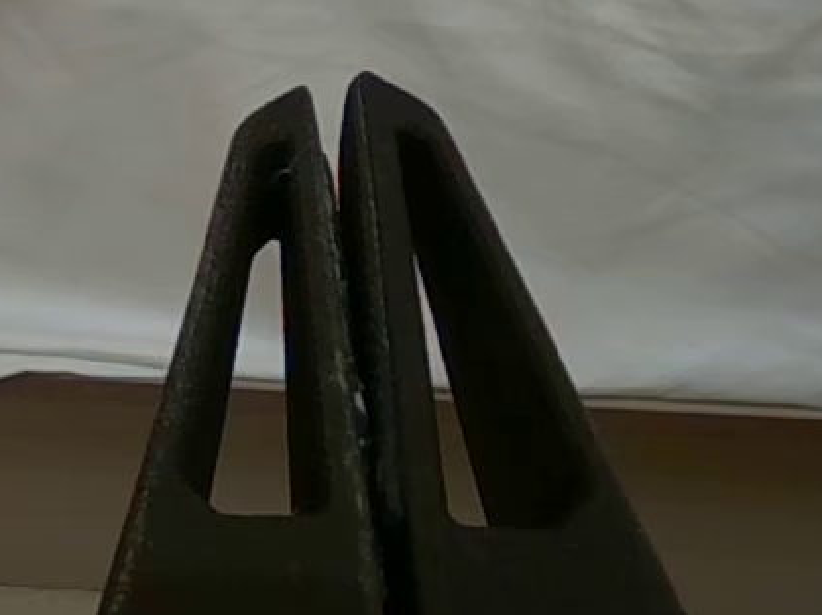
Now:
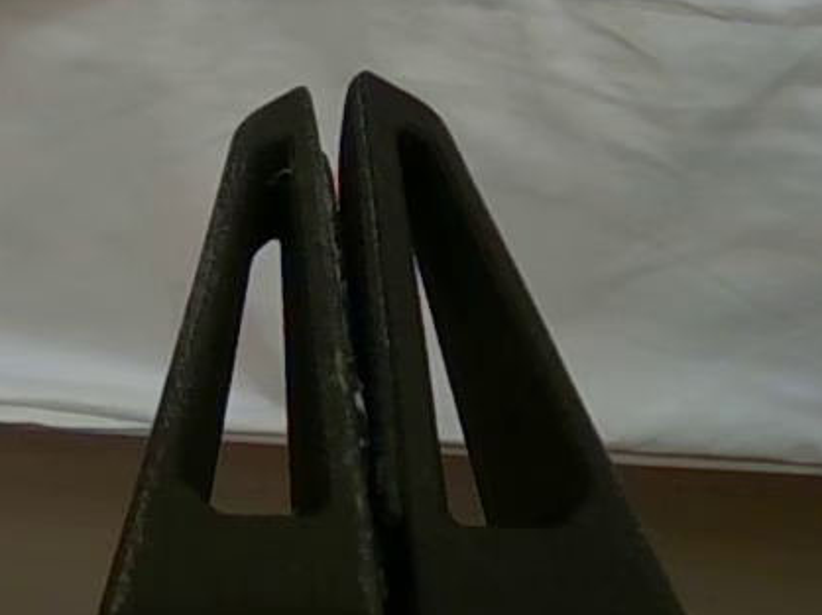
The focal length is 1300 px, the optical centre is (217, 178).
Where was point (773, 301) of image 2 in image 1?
[804, 248]
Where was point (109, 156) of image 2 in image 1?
[146, 105]
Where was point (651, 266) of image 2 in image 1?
[683, 213]
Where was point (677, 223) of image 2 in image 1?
[710, 170]
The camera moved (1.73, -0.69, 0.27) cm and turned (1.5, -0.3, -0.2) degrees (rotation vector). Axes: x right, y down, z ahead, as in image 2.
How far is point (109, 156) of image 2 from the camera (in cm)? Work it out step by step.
In image 1: (146, 105)
Lens distortion: small
Corrected for the turn = (146, 105) rotated by (-1.5, 0.3, 0.2) degrees = (153, 139)
Parallax in x = 153 - 109 = 44 px
Pixels from centre = 153 - 217 = -64 px
Depth = (focal length · move right - pixels from centre · move ahead) / parallax = (1300 · 1.73 - (-64) · 0.27) / 44 = (2249 - (-17.28)) / 44 = 2266.28 / 44 = 51.5 cm
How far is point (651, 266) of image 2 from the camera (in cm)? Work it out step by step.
In image 1: (683, 213)
Lens distortion: small
Corrected for the turn = (683, 213) rotated by (-1.5, 0.3, 0.2) degrees = (691, 249)
Parallax in x = 691 - 651 = 40 px
Pixels from centre = 691 - 217 = 474 px
Depth = (focal length · move right - pixels from centre · move ahead) / parallax = (1300 · 1.73 - 474 · 0.27) / 40 = (2249 - 127.98) / 40 = 2121.02 / 40 = 53.0 cm
